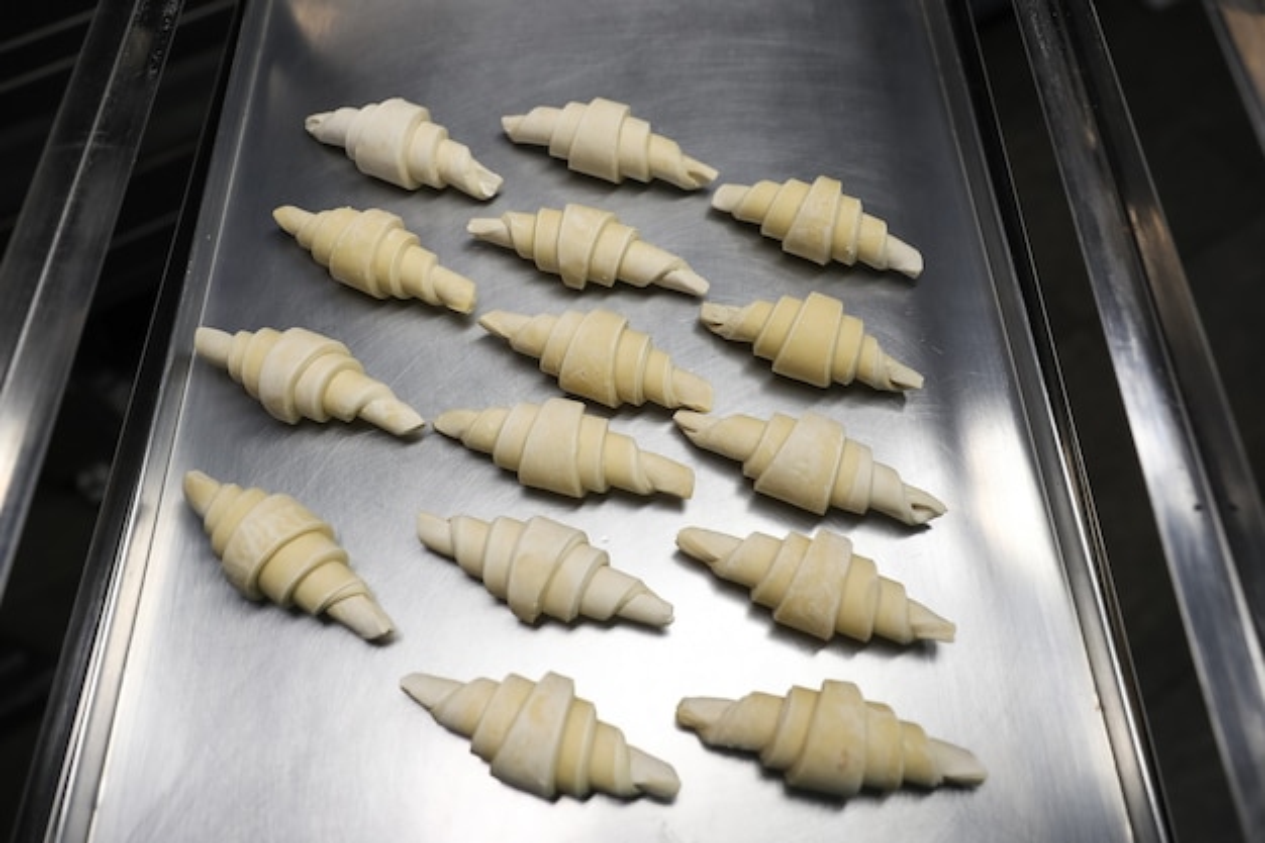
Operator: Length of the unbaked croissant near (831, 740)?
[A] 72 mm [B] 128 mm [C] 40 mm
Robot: B
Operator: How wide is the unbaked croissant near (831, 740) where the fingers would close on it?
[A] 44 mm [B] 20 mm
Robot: A
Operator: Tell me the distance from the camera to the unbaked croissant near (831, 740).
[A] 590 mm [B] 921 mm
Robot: A
